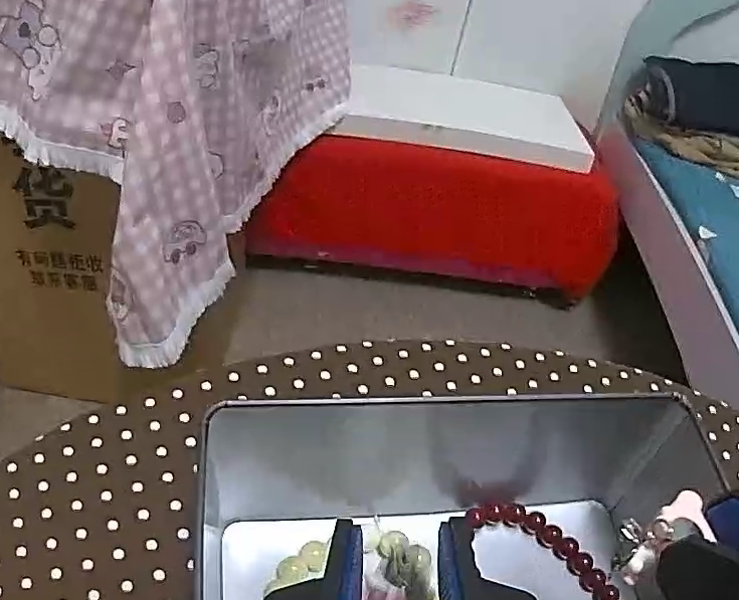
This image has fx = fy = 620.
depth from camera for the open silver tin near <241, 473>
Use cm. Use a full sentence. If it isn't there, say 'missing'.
The camera is separated from the open silver tin near <241, 473> by 17.5 centimeters.
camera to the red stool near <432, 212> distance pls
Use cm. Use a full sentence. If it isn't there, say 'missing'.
The depth of the red stool near <432, 212> is 125.1 centimeters.
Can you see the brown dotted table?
yes
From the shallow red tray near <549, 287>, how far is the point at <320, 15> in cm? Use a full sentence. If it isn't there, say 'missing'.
missing
